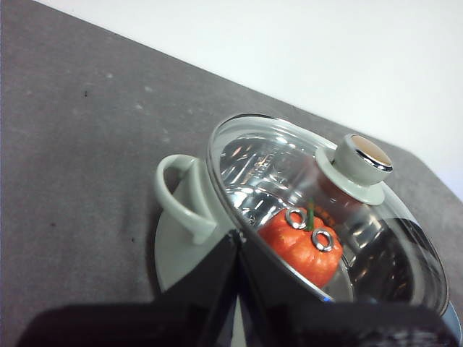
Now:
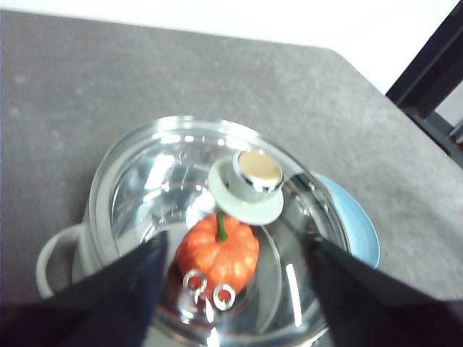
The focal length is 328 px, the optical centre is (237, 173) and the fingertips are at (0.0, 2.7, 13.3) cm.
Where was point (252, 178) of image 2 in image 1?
[363, 152]
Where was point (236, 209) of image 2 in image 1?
[340, 181]
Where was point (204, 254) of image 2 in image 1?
[289, 233]
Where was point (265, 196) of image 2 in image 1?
[371, 176]
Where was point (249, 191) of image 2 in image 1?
[359, 161]
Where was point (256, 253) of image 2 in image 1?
[339, 256]
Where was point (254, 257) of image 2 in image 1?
[336, 258]
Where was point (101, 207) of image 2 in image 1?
[216, 151]
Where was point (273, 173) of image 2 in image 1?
[383, 160]
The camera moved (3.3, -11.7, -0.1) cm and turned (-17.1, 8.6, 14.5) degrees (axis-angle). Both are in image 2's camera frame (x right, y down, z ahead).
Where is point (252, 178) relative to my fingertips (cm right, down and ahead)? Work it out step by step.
In image 1: (363, 152)
Lens distortion: small
Without the rotation = (363, 152) rotated by (17.1, -8.6, -14.5) degrees = (295, 26)
Disparity in y = 26 - 178 = -152 px
Pixels from centre = 26 - 173 = -147 px
Depth = (focal length * move down - pixels from centre * move ahead) / disparity = (328 * (-11.7) - (-147) * (-0.1)) / (-152) = (-3837.6 - 14.7) / (-152) = -3852.3 / (-152) = 25.3 cm
Right of the camera = (x - centre x) * depth / focal length = (252 - 237) * 25.3 / 328 = 1.2 cm
Down from the camera = (y - centre y) * depth / focal length = (178 - 173) * 25.3 / 328 = 0.4 cm
From the fingertips = (right, down, depth) - fingertips = (1.2, 0.4, 25.3) - (0.0, 2.7, 13.3) = (1.2, -2.3, 12.0) cm
Would closing now pinch that exact spot? no
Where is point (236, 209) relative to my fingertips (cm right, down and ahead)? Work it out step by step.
In image 1: (340, 181)
Lens distortion: small
Without the rotation = (340, 181) rotated by (17.1, -8.6, -14.5) degrees = (278, 62)
Disparity in y = 62 - 209 = -147 px
Pixels from centre = 62 - 173 = -111 px
Depth = (focal length * move down - pixels from centre * move ahead) / disparity = (328 * (-11.7) - (-111) * (-0.1)) / (-147) = (-3837.6 - 11.1) / (-147) = -3848.7 / (-147) = 26.2 cm
Right of the camera = (x - centre x) * depth / focal length = (236 - 237) * 26.2 / 328 = -0.1 cm
Down from the camera = (y - centre y) * depth / focal length = (209 - 173) * 26.2 / 328 = 2.9 cm
From the fingertips = (right, down, depth) - fingertips = (-0.1, 2.9, 26.2) - (0.0, 2.7, 13.3) = (-0.1, 0.2, 12.9) cm
Would closing now pinch that exact spot? no
